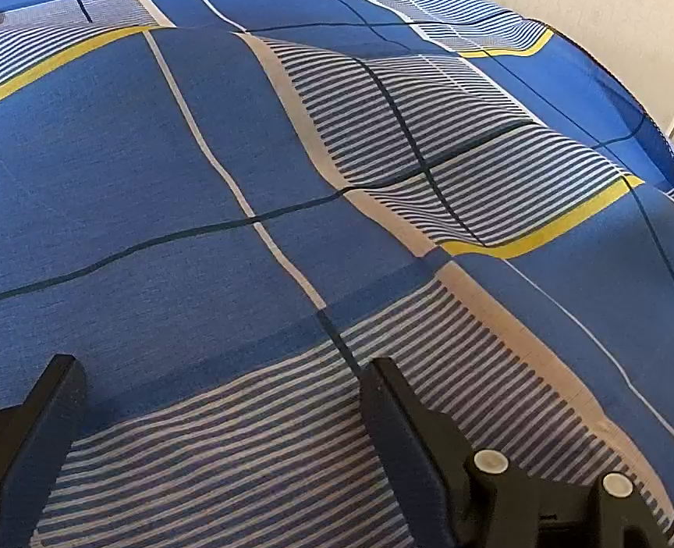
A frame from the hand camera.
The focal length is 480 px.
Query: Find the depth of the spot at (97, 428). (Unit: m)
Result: 0.102 metres.
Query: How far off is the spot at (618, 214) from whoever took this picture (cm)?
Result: 19.6 centimetres.
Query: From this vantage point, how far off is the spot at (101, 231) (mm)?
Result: 141 millimetres.
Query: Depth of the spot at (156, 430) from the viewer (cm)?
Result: 10.7 centimetres.
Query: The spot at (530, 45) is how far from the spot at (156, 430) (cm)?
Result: 38.2 centimetres.
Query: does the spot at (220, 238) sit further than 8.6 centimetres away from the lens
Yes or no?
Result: Yes.
